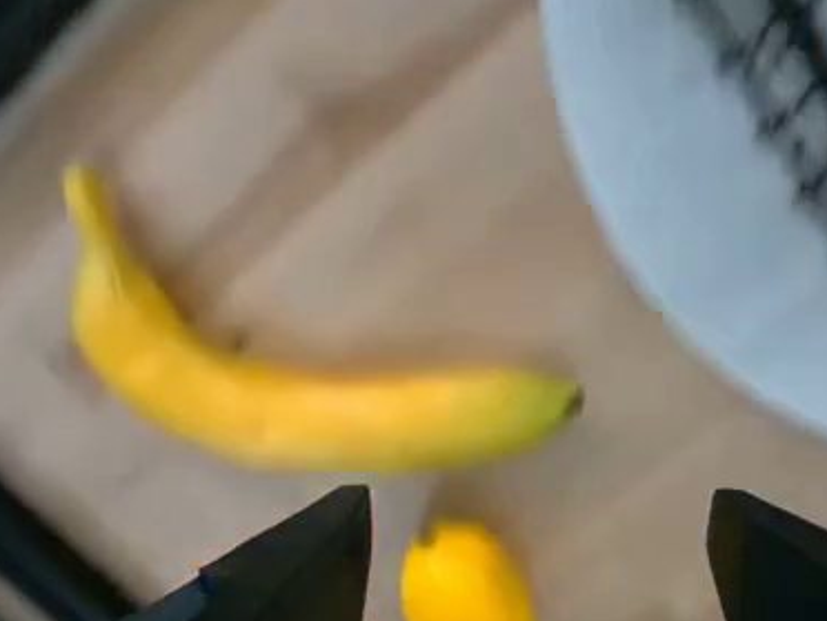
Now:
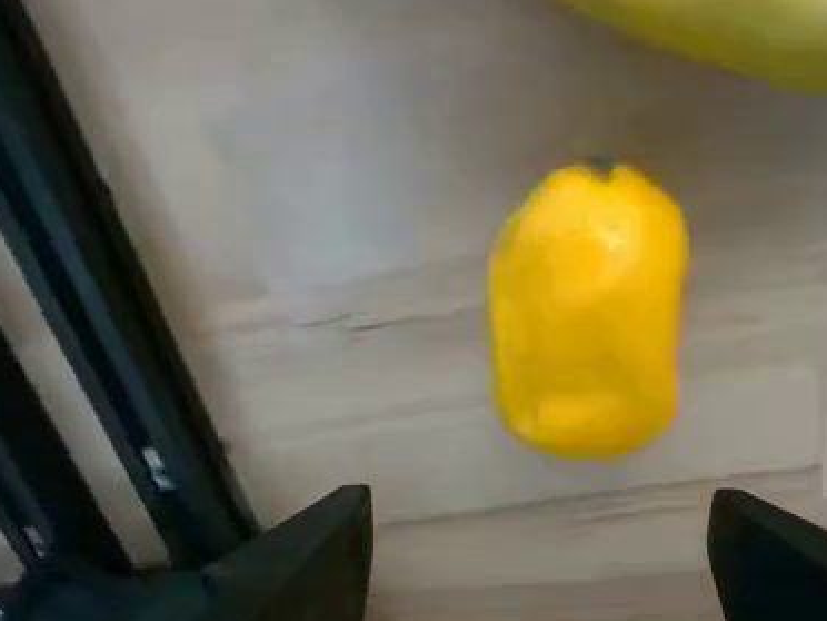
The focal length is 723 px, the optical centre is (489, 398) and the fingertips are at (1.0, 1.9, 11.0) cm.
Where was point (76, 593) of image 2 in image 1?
out of view
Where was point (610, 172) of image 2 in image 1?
[431, 537]
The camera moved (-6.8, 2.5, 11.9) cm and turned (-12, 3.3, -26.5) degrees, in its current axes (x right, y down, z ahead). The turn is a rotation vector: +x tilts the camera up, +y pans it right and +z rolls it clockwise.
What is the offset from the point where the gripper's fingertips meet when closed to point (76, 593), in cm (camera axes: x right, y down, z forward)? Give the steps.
Same point in image 1: out of view, so can't triangulate
Depth: about 22.7 cm
Right of the camera: about -13.1 cm
Down from the camera: about 6.2 cm
From the fingertips = (right, down, depth) - fingertips = (-13.1, 6.2, 22.7) - (1.0, 1.9, 11.0) = (-14.1, 4.3, 11.7) cm
Between the fingers? no
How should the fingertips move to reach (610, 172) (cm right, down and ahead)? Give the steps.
Same point in image 1: (431, 537)
Lens distortion: small
With the camera's turn undone = (431, 537) rotated by (12, -3.3, 26.5) degrees = (370, 340)
Disparity in x = 370 - 610 = -240 px
Pixels from centre = 370 - 489 = -119 px
Depth = (focal length * move right - pixels from centre * move ahead) / disparity = (723 * (-6.8) - (-119) * 11.9) / (-240) = (-4916.4 - (-1416.1)) / (-240) = -3500.3 / (-240) = 14.6 cm
Right of the camera = (x - centre x) * depth / focal length = (610 - 489) * 14.6 / 723 = 2.4 cm
Down from the camera = (y - centre y) * depth / focal length = (172 - 398) * 14.6 / 723 = -4.6 cm
From the fingertips = (right, down, depth) - fingertips = (2.4, -4.6, 14.6) - (1.0, 1.9, 11.0) = (1.4, -6.5, 3.6) cm
Between the fingers? no
